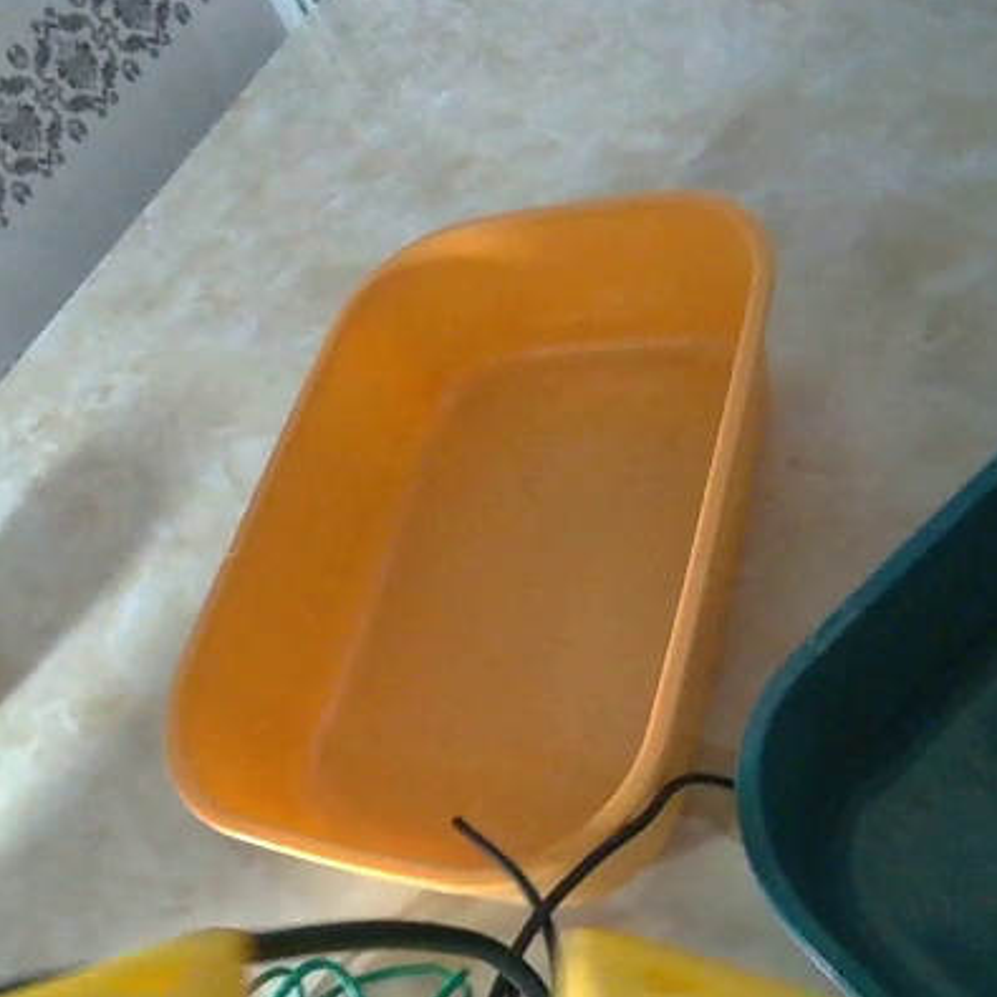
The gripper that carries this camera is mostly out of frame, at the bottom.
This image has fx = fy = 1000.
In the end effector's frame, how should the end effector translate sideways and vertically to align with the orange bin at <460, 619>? Right 22 millimeters; down 90 millimeters.
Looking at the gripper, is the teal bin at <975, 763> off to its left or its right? Right.
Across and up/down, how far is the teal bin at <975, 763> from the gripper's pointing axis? Right 152 millimeters; down 79 millimeters.
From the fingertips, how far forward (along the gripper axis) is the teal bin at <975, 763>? 147 millimeters.
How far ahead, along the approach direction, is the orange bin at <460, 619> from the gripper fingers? 254 millimeters.
